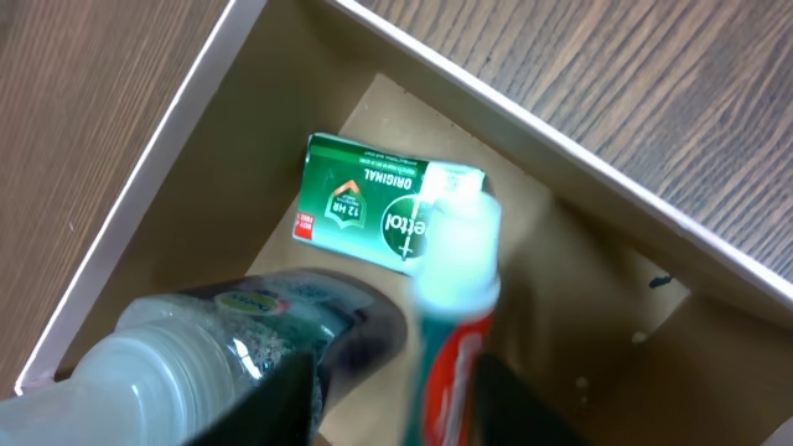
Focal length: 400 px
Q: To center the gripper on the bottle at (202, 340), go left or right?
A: From what I can see, left.
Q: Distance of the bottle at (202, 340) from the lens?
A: About 11.5 cm from the camera.
